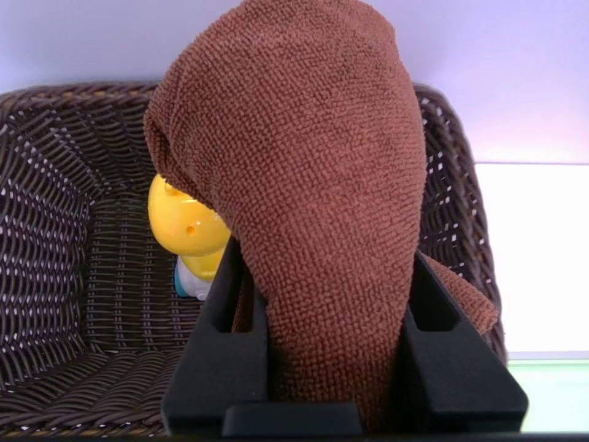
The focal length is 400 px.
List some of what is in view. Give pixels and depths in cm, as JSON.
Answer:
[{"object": "towel", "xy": [310, 183], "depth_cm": 7.7}]

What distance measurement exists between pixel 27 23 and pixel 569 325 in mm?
423

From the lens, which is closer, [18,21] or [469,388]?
[469,388]

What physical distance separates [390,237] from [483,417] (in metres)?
0.034

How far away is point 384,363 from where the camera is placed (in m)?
0.076

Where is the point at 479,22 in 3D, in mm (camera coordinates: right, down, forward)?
(101, -108, 217)

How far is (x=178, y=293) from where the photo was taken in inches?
10.95

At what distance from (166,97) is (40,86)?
0.198 m

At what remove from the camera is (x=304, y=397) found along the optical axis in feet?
0.247

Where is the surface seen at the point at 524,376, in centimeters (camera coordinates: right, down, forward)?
(17.3, 11.7, 29.9)

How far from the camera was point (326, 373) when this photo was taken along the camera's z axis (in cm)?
7.3

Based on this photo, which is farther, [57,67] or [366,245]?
[57,67]

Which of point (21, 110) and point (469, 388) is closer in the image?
point (469, 388)

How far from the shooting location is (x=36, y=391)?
0.211m

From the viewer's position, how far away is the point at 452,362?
0.071 meters

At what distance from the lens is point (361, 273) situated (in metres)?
0.075

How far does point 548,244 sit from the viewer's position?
34.0 centimetres
